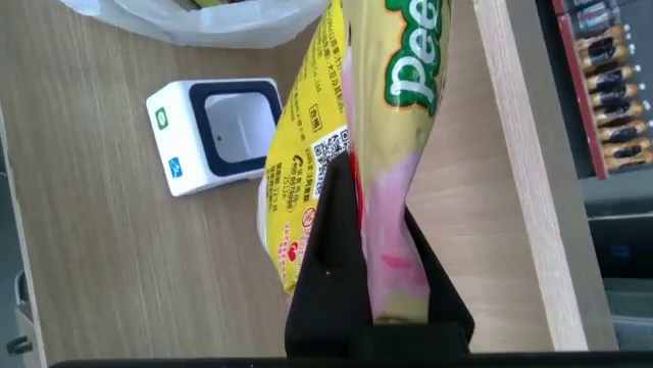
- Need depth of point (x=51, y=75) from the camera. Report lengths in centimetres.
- About 26.8 cm.
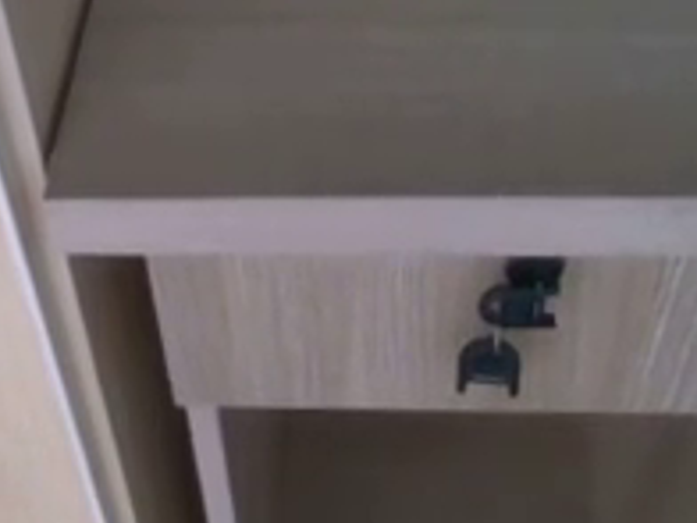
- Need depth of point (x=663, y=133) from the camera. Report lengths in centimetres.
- About 42.6 cm.
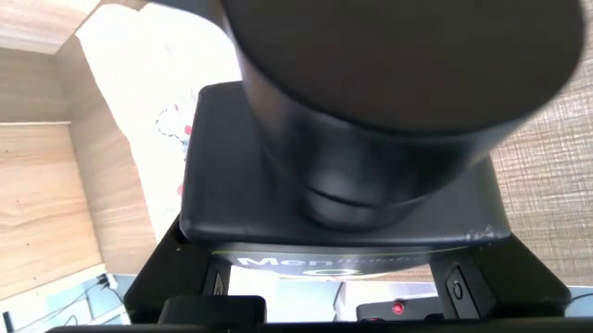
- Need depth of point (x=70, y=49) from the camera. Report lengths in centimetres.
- About 57.5 cm.
